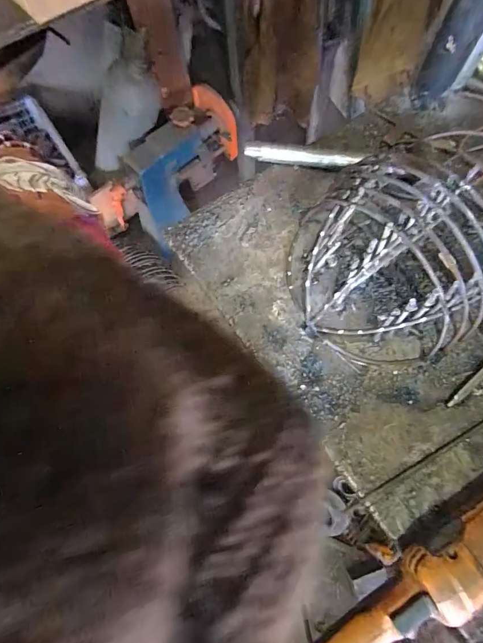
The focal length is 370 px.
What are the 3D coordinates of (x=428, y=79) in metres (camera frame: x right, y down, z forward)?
(0.261, -0.333, 0.499)

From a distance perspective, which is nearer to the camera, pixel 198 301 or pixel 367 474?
pixel 367 474

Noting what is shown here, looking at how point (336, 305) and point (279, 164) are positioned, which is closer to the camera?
point (336, 305)

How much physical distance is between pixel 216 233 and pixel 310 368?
0.201m

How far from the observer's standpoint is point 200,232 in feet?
1.516

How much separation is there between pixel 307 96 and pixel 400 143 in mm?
849

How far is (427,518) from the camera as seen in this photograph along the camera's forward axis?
13.84 inches

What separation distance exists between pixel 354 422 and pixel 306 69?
3.767 feet

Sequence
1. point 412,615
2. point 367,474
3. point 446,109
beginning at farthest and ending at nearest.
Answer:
1. point 446,109
2. point 367,474
3. point 412,615

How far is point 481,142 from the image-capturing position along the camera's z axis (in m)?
0.486

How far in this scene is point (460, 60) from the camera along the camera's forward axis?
472 millimetres

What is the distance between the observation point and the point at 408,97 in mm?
531

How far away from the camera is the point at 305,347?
41.2cm

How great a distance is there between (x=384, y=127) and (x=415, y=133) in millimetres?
44

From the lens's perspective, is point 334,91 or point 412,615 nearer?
point 412,615

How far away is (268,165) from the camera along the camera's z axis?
49.4cm

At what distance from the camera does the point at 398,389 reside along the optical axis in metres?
0.397

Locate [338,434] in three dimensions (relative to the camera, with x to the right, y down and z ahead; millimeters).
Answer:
(104, 120, 379)

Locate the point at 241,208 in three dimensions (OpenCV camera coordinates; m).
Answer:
(0.003, -0.145, 0.475)

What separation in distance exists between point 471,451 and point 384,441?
9.2 centimetres

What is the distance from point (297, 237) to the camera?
0.457m

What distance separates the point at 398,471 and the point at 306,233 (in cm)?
29.4

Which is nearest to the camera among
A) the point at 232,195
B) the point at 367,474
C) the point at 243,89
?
the point at 367,474
